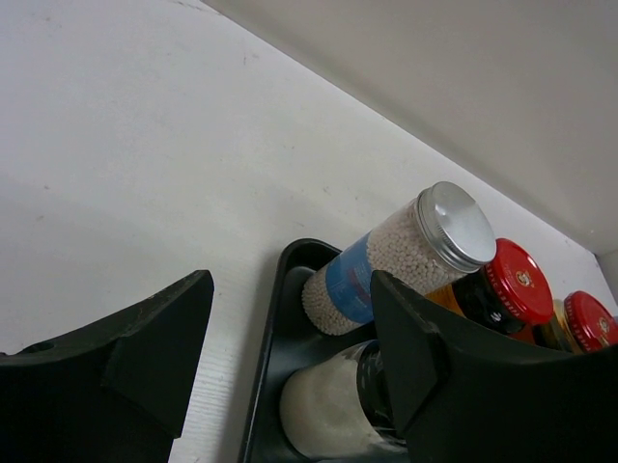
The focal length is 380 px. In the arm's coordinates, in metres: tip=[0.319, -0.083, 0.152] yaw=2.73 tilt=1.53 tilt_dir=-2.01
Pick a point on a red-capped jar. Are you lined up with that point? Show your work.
Red-capped jar: pixel (505, 296)
Spot straight below the gripper: (180, 371)
Error right in the picture ≈ 0.170 m
Error up in the picture ≈ 0.041 m
Picture right, in the arm's axes = (cos(yaw), sin(yaw)) = (cos(2.73), sin(2.73)) = (-0.916, 0.400)
Picture up, in the arm's axes = (-sin(yaw), cos(yaw)) = (-0.400, -0.916)
Move = error right × picture right + error up × picture up = 0.170 × (-0.916, 0.400) + 0.041 × (-0.400, -0.916) = (-0.172, 0.030) m
Target = tip + move = (0.319, -0.083) + (-0.172, 0.030) = (0.147, -0.053) m
Distance to move = √((-0.172)² + 0.030²) = 0.175 m
Lined up (within 0.02 m)? 0.175 ≥ 0.02, so no
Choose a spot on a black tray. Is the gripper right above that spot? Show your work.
Black tray: pixel (294, 344)
Spot straight below the gripper: (180, 371)
Error right in the picture ≈ 0.086 m
Error up in the picture ≈ 0.034 m
Picture right, in the arm's axes = (cos(yaw), sin(yaw)) = (cos(2.73), sin(2.73)) = (-0.916, 0.400)
Picture up, in the arm's axes = (-sin(yaw), cos(yaw)) = (-0.400, -0.916)
Move = error right × picture right + error up × picture up = 0.086 × (-0.916, 0.400) + 0.034 × (-0.400, -0.916) = (-0.092, 0.003) m
Target = tip + move = (0.319, -0.083) + (-0.092, 0.003) = (0.227, -0.080) m
Distance to move = √((-0.092)² + 0.003²) = 0.092 m
Lined up (within 0.02 m)? 0.092 ≥ 0.02, so no
